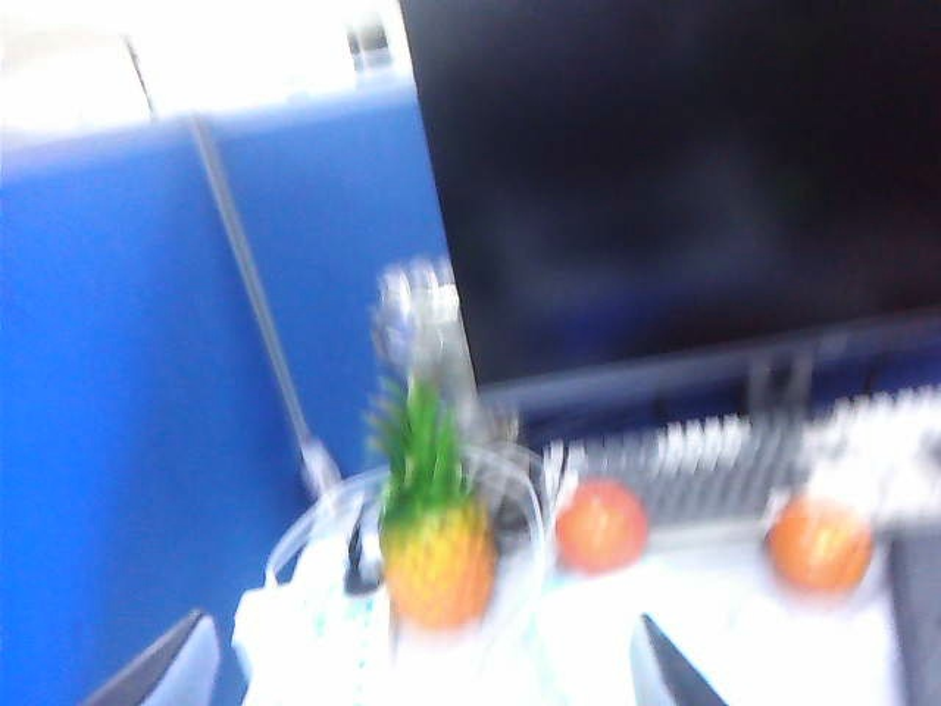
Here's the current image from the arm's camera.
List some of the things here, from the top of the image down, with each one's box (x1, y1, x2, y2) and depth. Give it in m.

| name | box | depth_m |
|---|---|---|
| black monitor | [403, 0, 941, 403] | 0.524 |
| blue partition panel | [0, 90, 444, 705] | 0.498 |
| toy pineapple | [376, 381, 495, 630] | 0.548 |
| orange fruit | [556, 479, 648, 574] | 0.553 |
| orange fruit | [768, 496, 873, 594] | 0.529 |

